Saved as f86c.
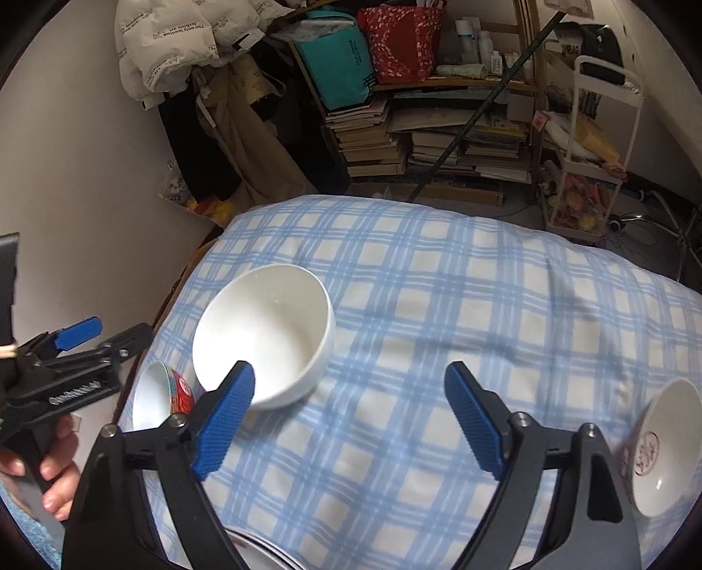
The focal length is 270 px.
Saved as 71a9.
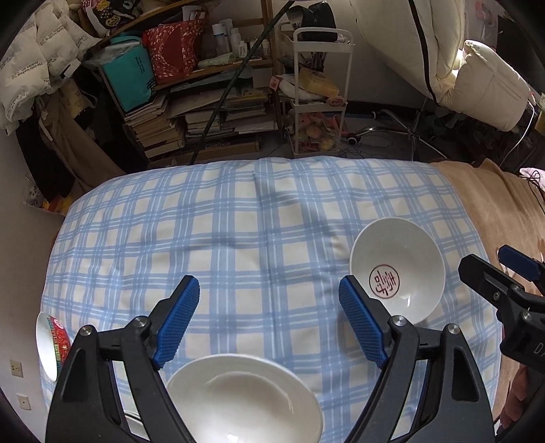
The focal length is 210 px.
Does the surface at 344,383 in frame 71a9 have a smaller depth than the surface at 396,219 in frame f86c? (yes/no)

yes

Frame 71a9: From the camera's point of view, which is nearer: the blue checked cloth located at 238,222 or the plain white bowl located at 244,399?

the plain white bowl

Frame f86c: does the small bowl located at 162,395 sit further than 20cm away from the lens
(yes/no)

yes

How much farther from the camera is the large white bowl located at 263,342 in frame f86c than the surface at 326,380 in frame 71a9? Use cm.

10.6cm

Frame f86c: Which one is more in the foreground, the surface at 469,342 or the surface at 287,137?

the surface at 469,342

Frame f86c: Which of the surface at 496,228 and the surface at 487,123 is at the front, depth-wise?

the surface at 496,228

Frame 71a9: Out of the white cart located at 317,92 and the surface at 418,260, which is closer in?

the surface at 418,260

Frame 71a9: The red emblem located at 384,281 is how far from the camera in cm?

21.1cm

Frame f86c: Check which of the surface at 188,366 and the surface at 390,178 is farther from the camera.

the surface at 390,178

